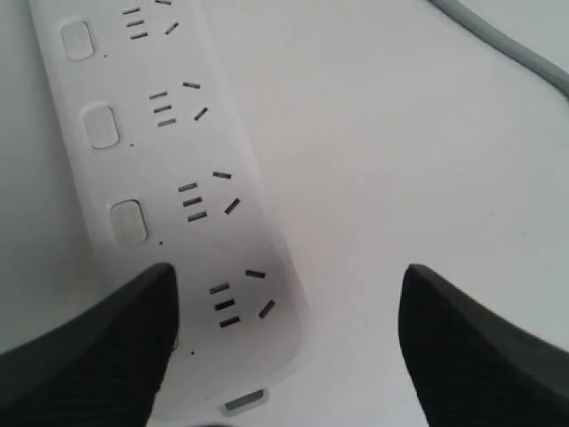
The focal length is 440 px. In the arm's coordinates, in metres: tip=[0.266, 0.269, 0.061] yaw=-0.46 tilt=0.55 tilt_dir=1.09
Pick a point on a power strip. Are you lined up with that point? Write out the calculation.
Power strip: pixel (164, 166)
Where the gripper would land: (283, 309)
Offset right in the image ~ -0.049 m
Offset up in the image ~ 0.055 m
Image right, in the arm's axes = (cos(yaw), sin(yaw)) = (cos(-0.46), sin(-0.46)) = (0.896, -0.444)
Image up, in the arm's axes = (-sin(yaw), cos(yaw)) = (0.444, 0.896)
Move = offset right * image right + offset up * image up = -0.049 * (0.896, -0.444) + 0.055 * (0.444, 0.896) = (-0.019, 0.071) m
Goal = tip + move = (0.266, 0.269) + (-0.019, 0.071) = (0.247, 0.340) m
Distance to move = sqrt((-0.019)**2 + 0.071**2) = 0.073 m
Lined up (within 0.02 m)? 0.073 >= 0.02, so no
